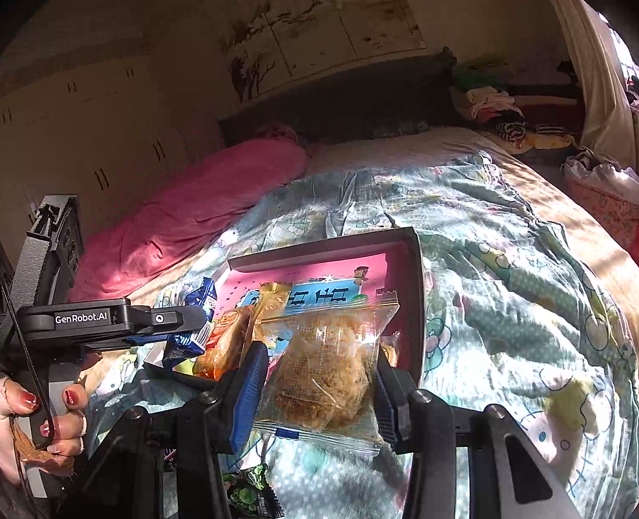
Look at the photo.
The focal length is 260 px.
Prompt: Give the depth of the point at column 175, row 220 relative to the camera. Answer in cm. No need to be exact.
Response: Around 69 centimetres

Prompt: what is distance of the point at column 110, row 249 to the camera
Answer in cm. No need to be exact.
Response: Around 60 centimetres

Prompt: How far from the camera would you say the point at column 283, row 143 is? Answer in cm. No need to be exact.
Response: Around 105 centimetres

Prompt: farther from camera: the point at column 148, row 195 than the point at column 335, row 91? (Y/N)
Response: Y

